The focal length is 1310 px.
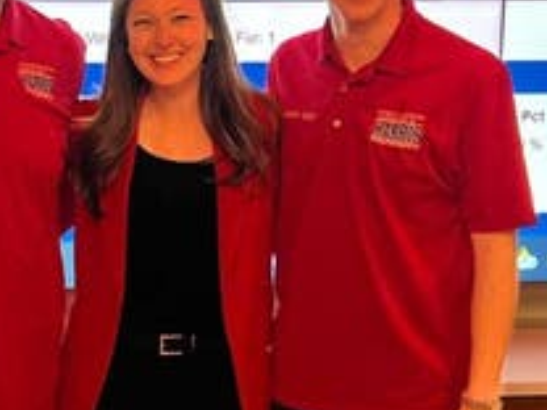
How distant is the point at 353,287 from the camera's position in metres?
2.14

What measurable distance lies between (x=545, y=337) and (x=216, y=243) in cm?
124

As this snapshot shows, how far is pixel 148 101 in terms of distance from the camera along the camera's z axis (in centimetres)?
211

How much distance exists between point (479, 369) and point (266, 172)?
46 centimetres

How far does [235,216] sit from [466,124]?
1.28 feet

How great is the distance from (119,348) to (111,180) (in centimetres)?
27

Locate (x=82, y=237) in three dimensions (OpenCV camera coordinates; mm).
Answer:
(-309, 53, 2100)

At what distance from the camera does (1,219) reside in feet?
6.75

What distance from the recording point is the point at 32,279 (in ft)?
6.91

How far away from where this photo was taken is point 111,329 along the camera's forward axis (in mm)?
2064

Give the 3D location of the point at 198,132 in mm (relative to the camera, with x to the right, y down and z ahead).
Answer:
(-121, -116, 2097)

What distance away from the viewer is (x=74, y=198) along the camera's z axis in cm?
216

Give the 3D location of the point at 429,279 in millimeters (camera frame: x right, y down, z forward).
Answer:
(251, 121, 2132)

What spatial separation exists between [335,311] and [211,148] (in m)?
0.34

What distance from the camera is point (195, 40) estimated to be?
205 cm

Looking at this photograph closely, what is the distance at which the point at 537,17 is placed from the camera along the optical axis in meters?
2.92

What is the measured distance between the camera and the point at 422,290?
2.13 meters

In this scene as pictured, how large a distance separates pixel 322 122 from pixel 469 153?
243 mm
